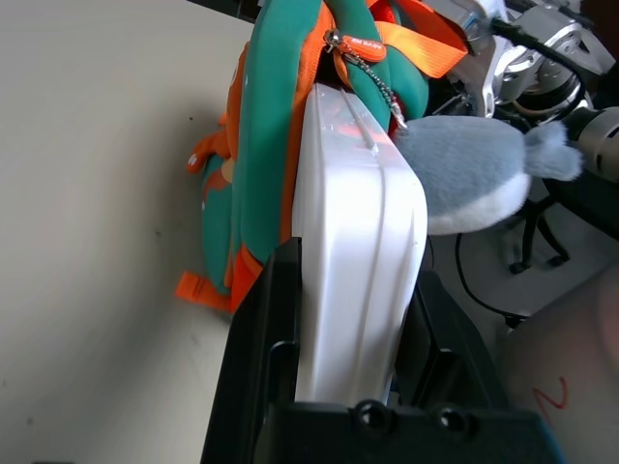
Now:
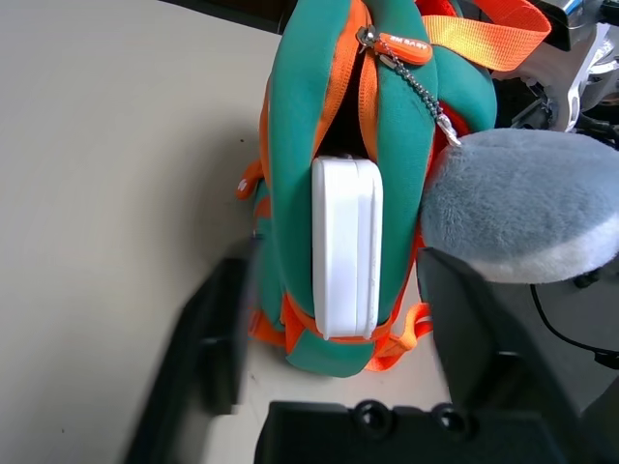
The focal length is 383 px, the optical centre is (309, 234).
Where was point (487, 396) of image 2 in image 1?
on the gripper
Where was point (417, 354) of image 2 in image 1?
hidden
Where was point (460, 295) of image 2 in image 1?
on the gripper
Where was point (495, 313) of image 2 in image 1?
on the gripper
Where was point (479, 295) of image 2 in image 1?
on the gripper
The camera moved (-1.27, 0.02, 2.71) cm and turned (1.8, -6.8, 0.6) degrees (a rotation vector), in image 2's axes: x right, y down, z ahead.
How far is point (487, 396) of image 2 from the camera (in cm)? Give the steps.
Match in image 1: it moves with the camera, so can't triangulate
Depth ≈ 8.8 cm
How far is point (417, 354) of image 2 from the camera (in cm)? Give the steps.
Match in image 1: hidden, so can't triangulate
Depth ≈ 35.1 cm
